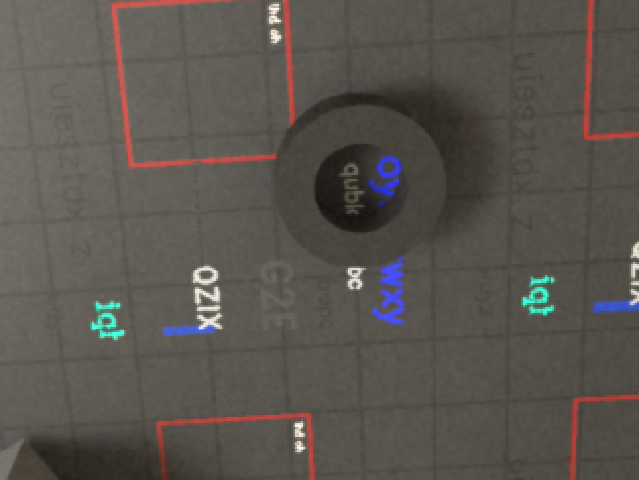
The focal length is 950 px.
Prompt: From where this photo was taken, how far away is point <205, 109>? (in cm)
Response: Roughly 32.9 centimeters from the viewpoint.

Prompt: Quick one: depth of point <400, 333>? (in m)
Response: Depth: 0.364 meters.

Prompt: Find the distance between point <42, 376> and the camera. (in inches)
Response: Somewhere near 14.3 inches.

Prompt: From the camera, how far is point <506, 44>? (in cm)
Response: The camera is 32.7 centimeters from point <506, 44>.

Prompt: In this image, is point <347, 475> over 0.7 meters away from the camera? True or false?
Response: False.

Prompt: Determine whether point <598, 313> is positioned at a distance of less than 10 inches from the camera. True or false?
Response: False.

